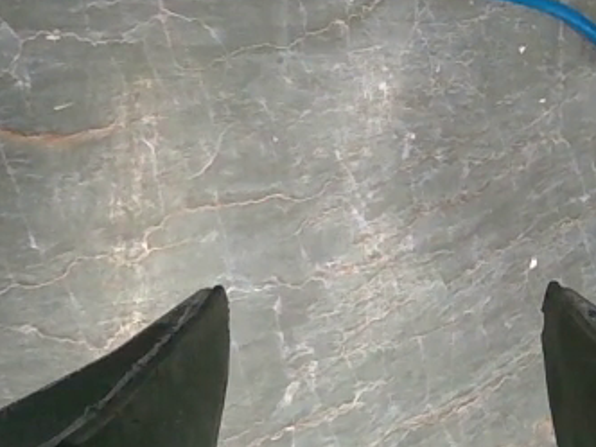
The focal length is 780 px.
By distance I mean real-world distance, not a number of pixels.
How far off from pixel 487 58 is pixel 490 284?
0.322 ft

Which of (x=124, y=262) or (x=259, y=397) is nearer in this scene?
(x=124, y=262)

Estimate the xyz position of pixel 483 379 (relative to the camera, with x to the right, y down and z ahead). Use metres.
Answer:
(0.085, 0.071, 0.346)

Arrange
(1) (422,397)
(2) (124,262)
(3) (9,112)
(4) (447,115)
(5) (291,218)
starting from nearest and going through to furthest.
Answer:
1. (3) (9,112)
2. (2) (124,262)
3. (5) (291,218)
4. (4) (447,115)
5. (1) (422,397)

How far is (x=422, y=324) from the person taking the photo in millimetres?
320

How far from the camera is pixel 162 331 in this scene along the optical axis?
0.399 feet

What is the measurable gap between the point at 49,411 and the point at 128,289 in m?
0.166

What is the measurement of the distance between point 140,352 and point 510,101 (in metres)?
0.241

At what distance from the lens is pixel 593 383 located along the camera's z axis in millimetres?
107

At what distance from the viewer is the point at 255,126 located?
0.262m

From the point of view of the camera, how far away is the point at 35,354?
0.245 m

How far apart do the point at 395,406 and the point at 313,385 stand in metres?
0.045

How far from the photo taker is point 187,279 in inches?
10.37

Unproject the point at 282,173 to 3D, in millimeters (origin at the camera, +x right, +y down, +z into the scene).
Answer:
(-4, -17, 271)

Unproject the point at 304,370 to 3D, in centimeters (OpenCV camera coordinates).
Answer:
(0.3, 5.5, 29.5)

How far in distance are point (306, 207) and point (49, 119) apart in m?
0.091

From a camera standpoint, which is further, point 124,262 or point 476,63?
point 476,63

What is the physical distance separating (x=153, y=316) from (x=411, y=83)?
0.125m

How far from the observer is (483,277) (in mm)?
331

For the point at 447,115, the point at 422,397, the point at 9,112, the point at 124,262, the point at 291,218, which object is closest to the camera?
the point at 9,112

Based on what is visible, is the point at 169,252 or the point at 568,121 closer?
the point at 169,252

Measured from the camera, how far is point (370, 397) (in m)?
0.315

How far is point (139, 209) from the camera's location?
0.250 metres
